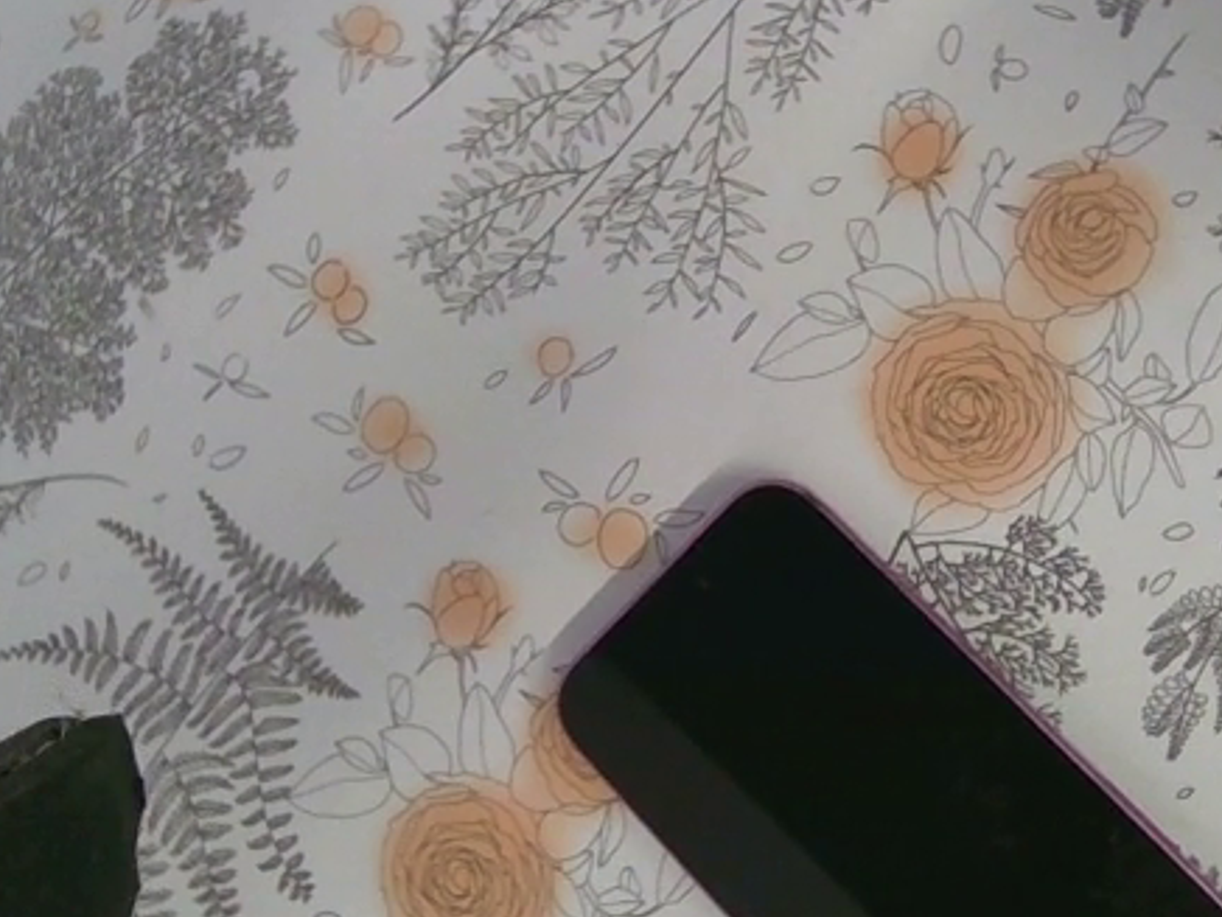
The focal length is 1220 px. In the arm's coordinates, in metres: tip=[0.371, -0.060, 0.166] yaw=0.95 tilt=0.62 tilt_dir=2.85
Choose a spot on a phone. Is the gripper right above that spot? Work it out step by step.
Phone: at (934, 870)
Where the gripper would land: (877, 620)
Error right in the picture: about 0.010 m
Error up in the picture: about -0.047 m
Picture right, in the arm's axes = (cos(yaw), sin(yaw)) = (cos(0.95), sin(0.95)) = (0.582, 0.813)
Picture up, in the arm's axes = (-sin(yaw), cos(yaw)) = (-0.813, 0.582)
Move = error right * picture right + error up * picture up = 0.010 * (0.582, 0.813) + (-0.047) * (-0.813, 0.582) = (0.044, -0.019) m
Goal = tip + move = (0.371, -0.060) + (0.044, -0.019) = (0.415, -0.079) m
Distance to move = sqrt(0.044^2 + (-0.019)^2) = 0.048 m
Lined up (within 0.02 m)? 0.048 >= 0.02, so no
